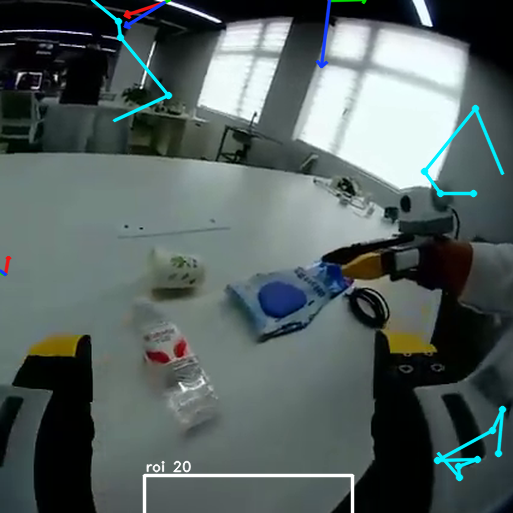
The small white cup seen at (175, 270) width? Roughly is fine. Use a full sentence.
The physical width of the small white cup seen at (175, 270) comes out to 6 centimetres.
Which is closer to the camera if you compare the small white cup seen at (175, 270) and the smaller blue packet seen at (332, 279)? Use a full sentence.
Comparing the small white cup seen at (175, 270) with the smaller blue packet seen at (332, 279), the nearer to the camera is the small white cup.
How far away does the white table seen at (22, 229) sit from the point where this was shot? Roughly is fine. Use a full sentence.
The range from the camera to the white table seen at (22, 229) is 38 centimetres.
